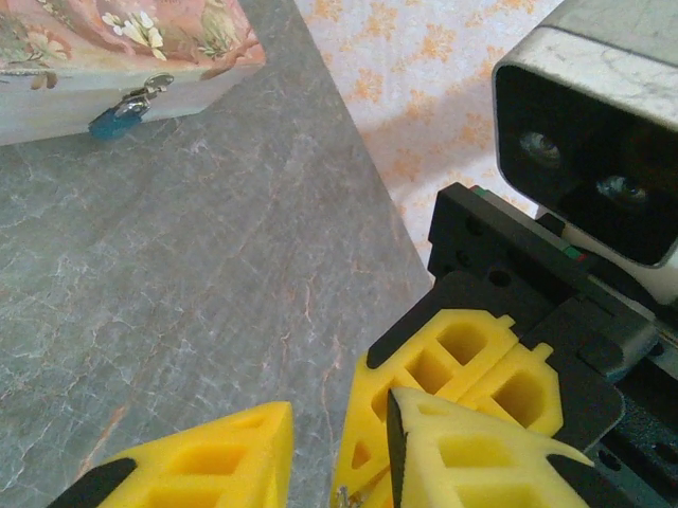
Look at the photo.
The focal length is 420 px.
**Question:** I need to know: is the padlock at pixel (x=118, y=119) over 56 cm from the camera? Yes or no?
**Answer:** no

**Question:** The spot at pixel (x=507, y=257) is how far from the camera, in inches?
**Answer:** 4.8 in

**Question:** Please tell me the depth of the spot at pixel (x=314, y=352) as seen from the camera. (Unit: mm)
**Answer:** 415 mm

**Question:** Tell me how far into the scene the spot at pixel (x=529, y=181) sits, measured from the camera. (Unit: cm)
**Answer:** 9.7 cm

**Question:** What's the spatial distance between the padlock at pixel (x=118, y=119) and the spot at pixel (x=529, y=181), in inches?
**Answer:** 10.4 in

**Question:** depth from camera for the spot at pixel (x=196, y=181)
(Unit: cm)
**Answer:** 35.9 cm

